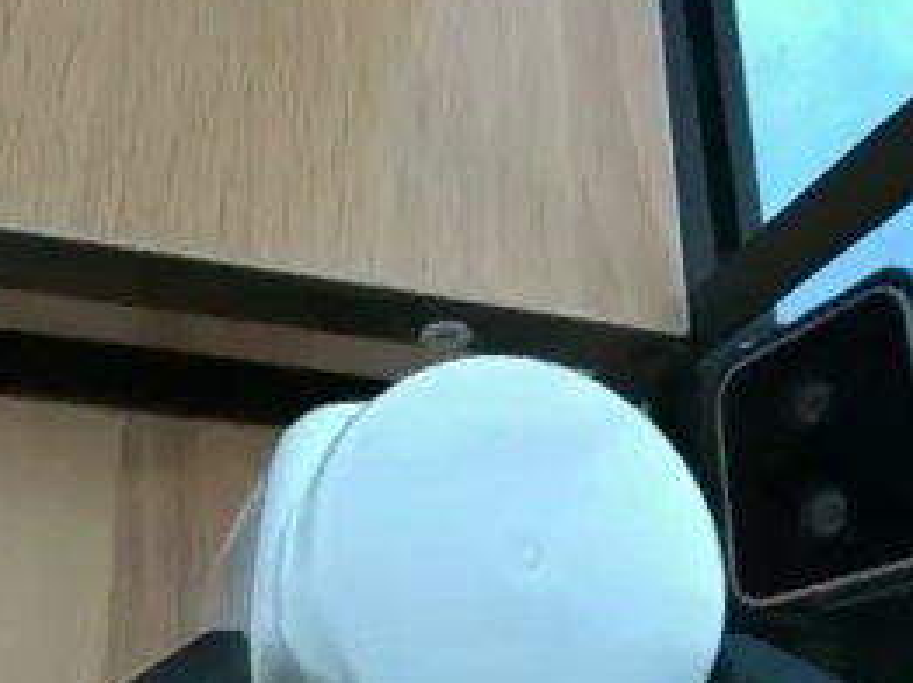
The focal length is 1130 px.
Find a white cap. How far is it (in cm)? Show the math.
Location: (500, 604)
Endpoints: (265, 607), (721, 622)
Apparent size = sqrt((721 - 265)^2 + (622 - 607)^2) = 456 px
Real size: about 4.2 cm
Distance = focal length * real size / apparent size = 1130 * 4.2 / 456 = 10.4 cm
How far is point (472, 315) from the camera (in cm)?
15.8
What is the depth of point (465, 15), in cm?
17.2
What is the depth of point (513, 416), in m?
0.11
